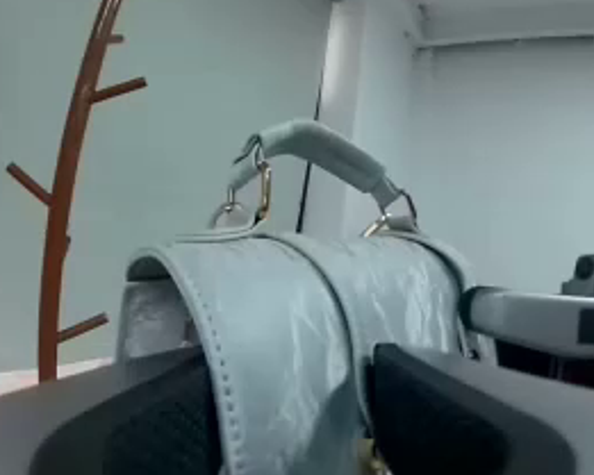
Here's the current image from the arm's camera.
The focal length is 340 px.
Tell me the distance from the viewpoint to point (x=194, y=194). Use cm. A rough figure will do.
126 cm
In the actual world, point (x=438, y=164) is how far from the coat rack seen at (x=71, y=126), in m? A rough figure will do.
2.33 m
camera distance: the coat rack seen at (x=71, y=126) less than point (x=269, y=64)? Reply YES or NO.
YES
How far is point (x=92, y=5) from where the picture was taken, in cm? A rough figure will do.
80 cm
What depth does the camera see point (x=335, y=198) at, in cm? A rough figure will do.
179 cm
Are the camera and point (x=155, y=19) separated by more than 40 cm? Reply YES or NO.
YES
